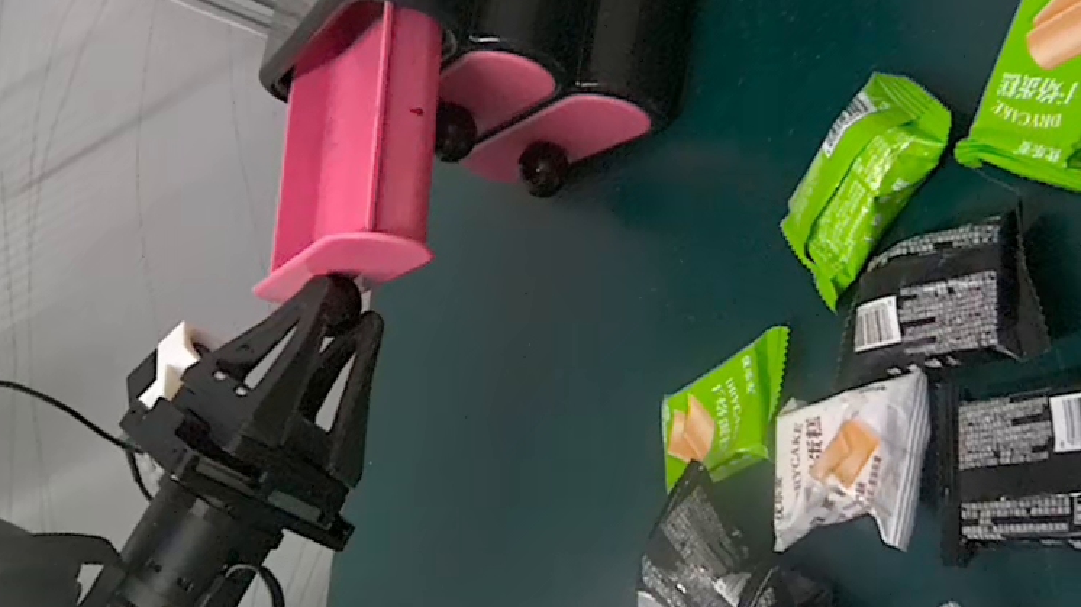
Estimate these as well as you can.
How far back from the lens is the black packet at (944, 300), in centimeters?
31.8 cm

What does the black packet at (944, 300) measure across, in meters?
0.041 m

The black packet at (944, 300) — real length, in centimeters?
6.3 cm

